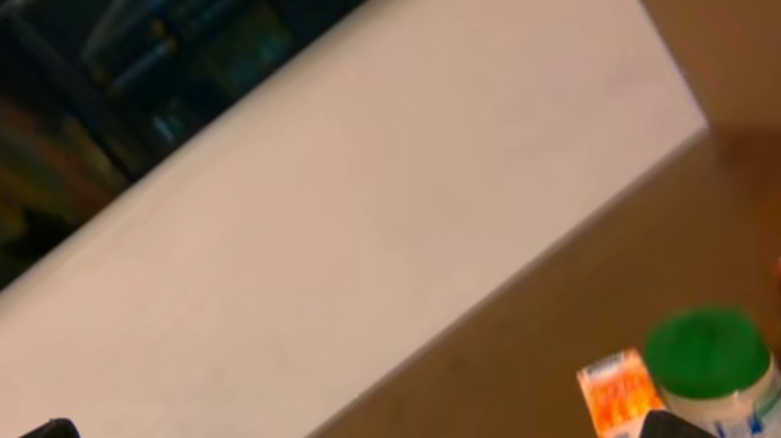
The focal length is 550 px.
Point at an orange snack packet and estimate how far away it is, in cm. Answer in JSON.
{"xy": [621, 396], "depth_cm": 41.5}
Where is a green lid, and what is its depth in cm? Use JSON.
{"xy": [707, 352], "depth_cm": 33.2}
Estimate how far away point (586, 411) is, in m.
0.460
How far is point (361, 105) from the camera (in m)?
0.627
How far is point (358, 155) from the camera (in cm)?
63.9
